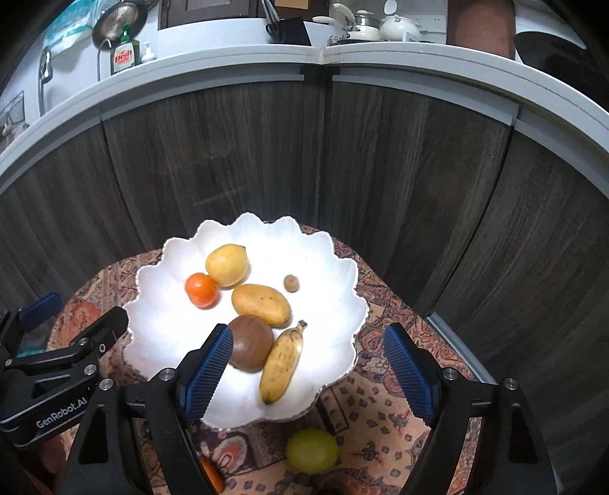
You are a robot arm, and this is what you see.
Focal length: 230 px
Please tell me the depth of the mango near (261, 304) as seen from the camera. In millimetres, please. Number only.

261

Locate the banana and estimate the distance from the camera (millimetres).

(282, 361), 216 mm

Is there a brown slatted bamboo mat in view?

No.

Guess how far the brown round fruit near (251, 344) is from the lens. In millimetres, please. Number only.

214

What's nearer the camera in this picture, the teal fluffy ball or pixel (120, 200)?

Can't see any teal fluffy ball.

